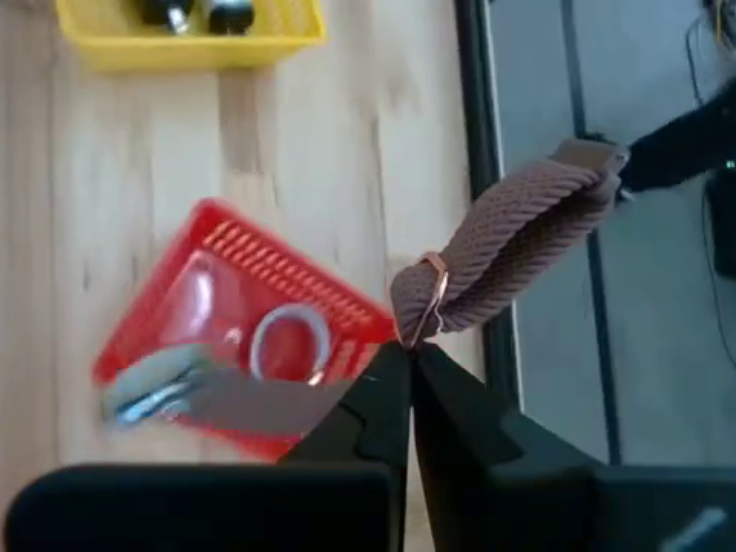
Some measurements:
### In terms of depth, which comes first from the camera: the rose-gold buckle at x=440, y=282 or the spot at pixel x=98, y=160?
The rose-gold buckle at x=440, y=282.

### What is the distance between the camera and the silver watch at x=285, y=341? Give it in centimetres.
34 centimeters.

### What's the depth to the mauve woven watch strap at x=523, y=230? Give it in centimetres.
11 centimeters.

### How far is the mauve woven watch strap at x=523, y=230 to the rose-gold buckle at x=440, y=282? Give it in centimetres.
2 centimeters.

### Measure how far the spot at pixel x=341, y=459 and the spot at pixel x=126, y=151 are from each other. Give it in centimetres.
31 centimeters.

### In this photo, does the spot at pixel x=126, y=151 lie less than 60 centimeters from the point the shot was taken from? Reply YES or NO.
YES.

### Of the spot at pixel x=341, y=459 and the spot at pixel x=514, y=269, which one is farther from the camera?
The spot at pixel x=514, y=269.

